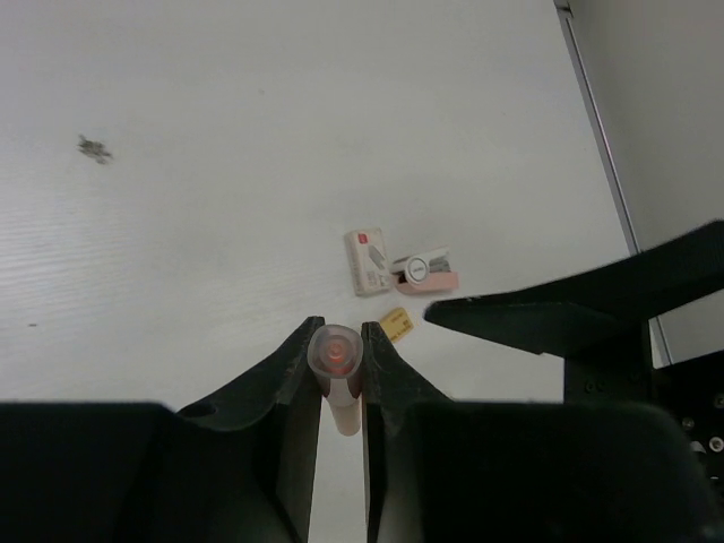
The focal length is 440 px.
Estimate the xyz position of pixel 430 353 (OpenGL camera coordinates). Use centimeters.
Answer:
(6.8, -6.9, -41.1)

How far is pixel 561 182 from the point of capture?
0.562 m

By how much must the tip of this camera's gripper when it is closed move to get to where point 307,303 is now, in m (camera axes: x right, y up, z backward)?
(-0.035, -0.003, -0.208)

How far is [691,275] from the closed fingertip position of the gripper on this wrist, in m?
0.124

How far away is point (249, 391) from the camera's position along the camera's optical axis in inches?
3.35

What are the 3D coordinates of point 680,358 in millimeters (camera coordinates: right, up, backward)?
(520, -128, -704)

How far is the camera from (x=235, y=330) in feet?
1.069

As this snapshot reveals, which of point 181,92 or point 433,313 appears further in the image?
point 181,92

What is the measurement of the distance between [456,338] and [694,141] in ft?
1.643

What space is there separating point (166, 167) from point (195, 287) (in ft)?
0.295

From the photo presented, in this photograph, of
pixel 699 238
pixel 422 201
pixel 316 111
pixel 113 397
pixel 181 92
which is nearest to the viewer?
pixel 699 238

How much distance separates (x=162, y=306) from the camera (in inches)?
11.93

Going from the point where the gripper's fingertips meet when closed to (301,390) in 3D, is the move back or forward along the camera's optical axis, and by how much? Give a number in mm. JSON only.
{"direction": "back", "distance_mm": 55}

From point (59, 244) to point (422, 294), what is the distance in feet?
0.948

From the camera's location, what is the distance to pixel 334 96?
1.328 feet

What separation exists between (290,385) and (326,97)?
1.189 feet

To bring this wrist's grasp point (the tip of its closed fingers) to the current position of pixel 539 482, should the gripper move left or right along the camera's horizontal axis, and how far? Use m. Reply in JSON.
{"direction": "right", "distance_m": 0.018}

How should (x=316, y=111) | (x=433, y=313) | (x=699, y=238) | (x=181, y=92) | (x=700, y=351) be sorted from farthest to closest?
(x=700, y=351) → (x=316, y=111) → (x=181, y=92) → (x=433, y=313) → (x=699, y=238)

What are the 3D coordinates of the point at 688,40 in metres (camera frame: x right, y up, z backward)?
(0.455, 0.328, -0.601)

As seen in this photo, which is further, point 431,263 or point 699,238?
point 431,263

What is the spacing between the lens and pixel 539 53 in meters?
0.587

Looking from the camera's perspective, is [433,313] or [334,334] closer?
[334,334]

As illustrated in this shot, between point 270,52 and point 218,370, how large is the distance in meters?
0.270

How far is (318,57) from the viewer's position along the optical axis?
40.3 centimetres

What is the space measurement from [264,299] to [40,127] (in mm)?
185

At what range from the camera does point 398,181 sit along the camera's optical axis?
42.7cm

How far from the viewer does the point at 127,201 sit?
303 mm
